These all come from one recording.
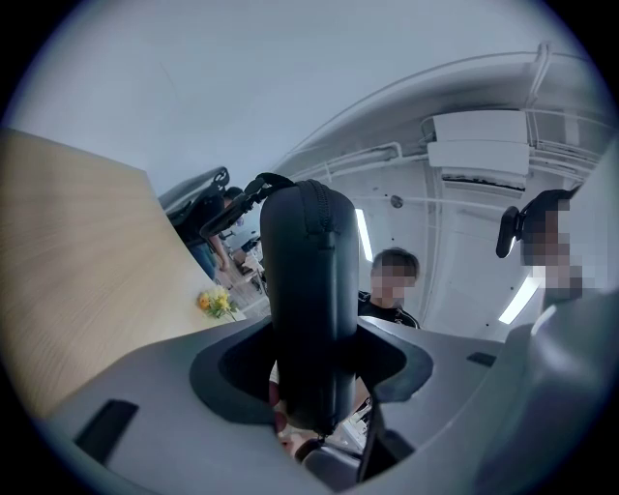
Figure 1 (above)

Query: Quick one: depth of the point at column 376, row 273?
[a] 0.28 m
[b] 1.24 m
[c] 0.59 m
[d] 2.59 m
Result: [c] 0.59 m
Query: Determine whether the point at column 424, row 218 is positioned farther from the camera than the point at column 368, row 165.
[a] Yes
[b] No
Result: [a] Yes
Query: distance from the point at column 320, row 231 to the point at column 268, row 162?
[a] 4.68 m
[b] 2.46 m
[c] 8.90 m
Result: [b] 2.46 m
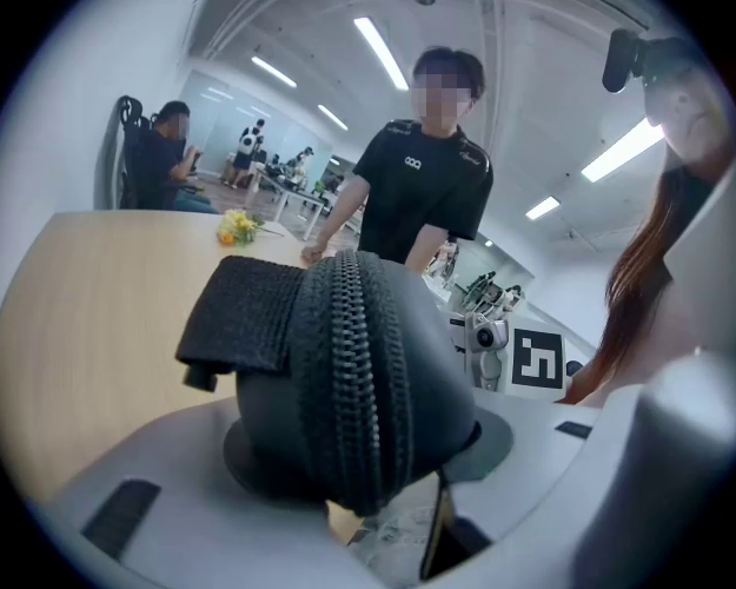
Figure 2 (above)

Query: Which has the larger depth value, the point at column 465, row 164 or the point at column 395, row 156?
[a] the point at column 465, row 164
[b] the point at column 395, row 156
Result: [b] the point at column 395, row 156
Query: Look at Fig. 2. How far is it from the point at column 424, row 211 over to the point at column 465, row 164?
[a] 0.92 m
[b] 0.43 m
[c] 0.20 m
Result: [c] 0.20 m
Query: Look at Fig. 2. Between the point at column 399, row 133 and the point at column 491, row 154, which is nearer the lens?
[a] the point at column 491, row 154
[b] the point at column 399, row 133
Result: [b] the point at column 399, row 133
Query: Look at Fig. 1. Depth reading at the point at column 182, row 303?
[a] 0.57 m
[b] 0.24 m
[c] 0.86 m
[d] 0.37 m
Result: [d] 0.37 m
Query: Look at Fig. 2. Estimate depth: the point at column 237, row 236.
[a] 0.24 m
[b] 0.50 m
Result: [b] 0.50 m
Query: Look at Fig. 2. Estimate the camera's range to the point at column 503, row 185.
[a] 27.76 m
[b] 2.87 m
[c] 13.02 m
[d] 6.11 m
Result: [b] 2.87 m
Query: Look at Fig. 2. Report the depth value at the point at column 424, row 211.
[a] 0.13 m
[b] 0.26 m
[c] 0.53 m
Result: [c] 0.53 m
